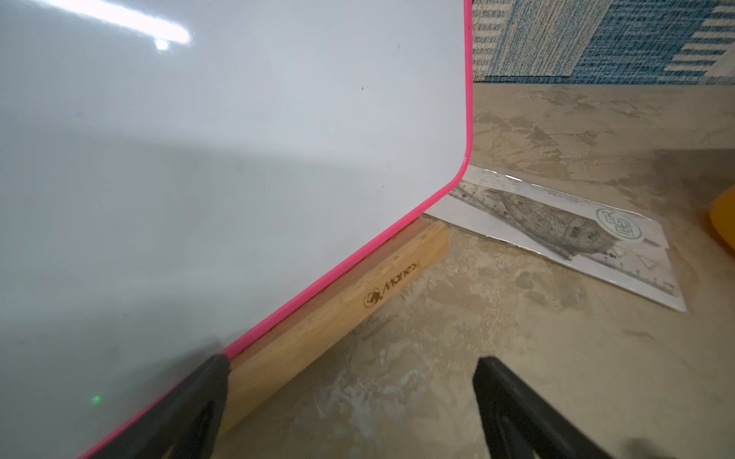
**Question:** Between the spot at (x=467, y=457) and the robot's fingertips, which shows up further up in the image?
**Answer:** The robot's fingertips.

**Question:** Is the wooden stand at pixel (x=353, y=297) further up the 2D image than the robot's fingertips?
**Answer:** Yes.

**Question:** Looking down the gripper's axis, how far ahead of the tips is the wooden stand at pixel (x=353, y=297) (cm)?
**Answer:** 2.6

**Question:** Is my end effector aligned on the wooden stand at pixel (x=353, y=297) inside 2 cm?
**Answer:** Yes.

